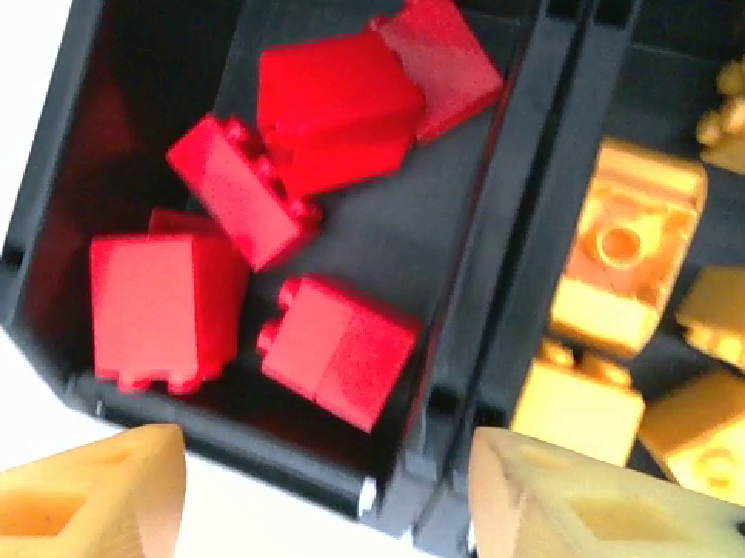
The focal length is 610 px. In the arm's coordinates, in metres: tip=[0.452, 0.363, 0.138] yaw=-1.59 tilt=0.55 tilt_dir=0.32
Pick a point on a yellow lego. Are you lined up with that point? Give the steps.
Yellow lego: at (647, 197)
Going straight down, the gripper lands at: (384, 369)
Gap right in the picture ≈ 0.074 m
Gap up in the picture ≈ 0.050 m
Picture right, in the arm's axes = (cos(yaw), sin(yaw)) = (cos(-1.59), sin(-1.59)) = (-0.019, -1.000)
Picture up, in the arm's axes = (-sin(yaw), cos(yaw)) = (1.000, -0.019)
Move = gap right × picture right + gap up × picture up = 0.074 × (-0.019, -1.000) + 0.050 × (1.000, -0.019) = (0.049, -0.075) m
New position = tip + move = (0.452, 0.363) + (0.049, -0.075) = (0.501, 0.288) m
Length of the move = √(0.049² + (-0.075)²) = 0.090 m
Lined up (within 0.02 m)? 0.090 ≥ 0.02, so no
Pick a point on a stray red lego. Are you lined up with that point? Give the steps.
Stray red lego: at (339, 348)
Going straight down, the gripper lands at: (384, 369)
Gap right in the picture ≈ -0.013 m
Gap up in the picture ≈ 0.006 m
Picture right, in the arm's axes = (cos(yaw), sin(yaw)) = (cos(-1.59), sin(-1.59)) = (-0.019, -1.000)
Picture up, in the arm's axes = (-sin(yaw), cos(yaw)) = (1.000, -0.019)
Move = gap right × picture right + gap up × picture up = -0.013 × (-0.019, -1.000) + 0.006 × (1.000, -0.019) = (0.006, 0.013) m
New position = tip + move = (0.452, 0.363) + (0.006, 0.013) = (0.458, 0.376) m
Length of the move = √(0.006² + 0.013²) = 0.014 m
Lined up (within 0.02 m)? 0.014 < 0.02, so yes
